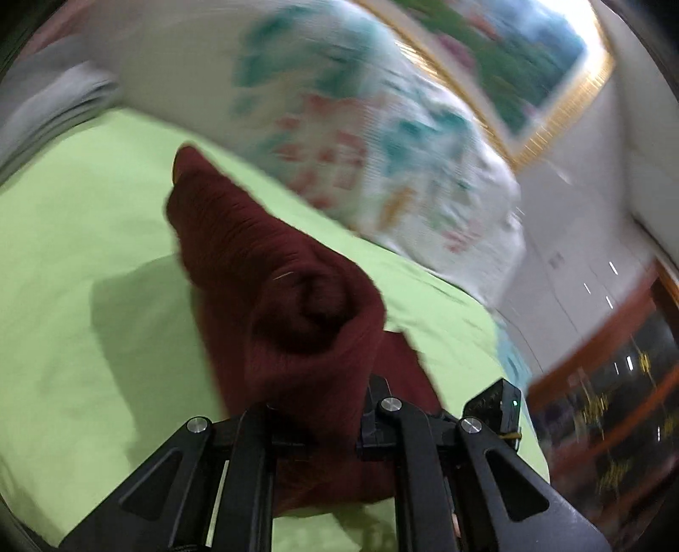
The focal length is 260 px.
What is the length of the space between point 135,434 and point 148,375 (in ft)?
0.158

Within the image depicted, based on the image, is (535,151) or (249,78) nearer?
(249,78)

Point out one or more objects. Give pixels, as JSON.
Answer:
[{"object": "maroon sweater", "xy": [263, 271]}]

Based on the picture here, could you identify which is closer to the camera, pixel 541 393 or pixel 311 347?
pixel 311 347

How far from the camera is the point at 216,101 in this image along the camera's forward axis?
0.966ft

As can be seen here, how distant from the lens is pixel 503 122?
1.714 feet

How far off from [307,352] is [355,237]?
0.452 metres

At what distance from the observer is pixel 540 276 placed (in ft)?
3.440

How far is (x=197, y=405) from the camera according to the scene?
17.0 cm

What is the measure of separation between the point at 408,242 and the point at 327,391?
0.547 metres

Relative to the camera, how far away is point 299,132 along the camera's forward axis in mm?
363

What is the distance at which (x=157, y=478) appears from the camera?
0.044m

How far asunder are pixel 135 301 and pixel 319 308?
193 mm

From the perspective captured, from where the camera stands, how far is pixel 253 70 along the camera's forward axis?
27.2 cm

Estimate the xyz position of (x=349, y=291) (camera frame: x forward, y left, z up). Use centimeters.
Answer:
(8.3, -0.5, -0.2)

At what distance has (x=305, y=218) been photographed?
0.430m

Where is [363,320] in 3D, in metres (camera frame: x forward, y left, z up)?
(0.077, -0.009, -0.010)

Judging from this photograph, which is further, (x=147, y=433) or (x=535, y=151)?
(x=535, y=151)
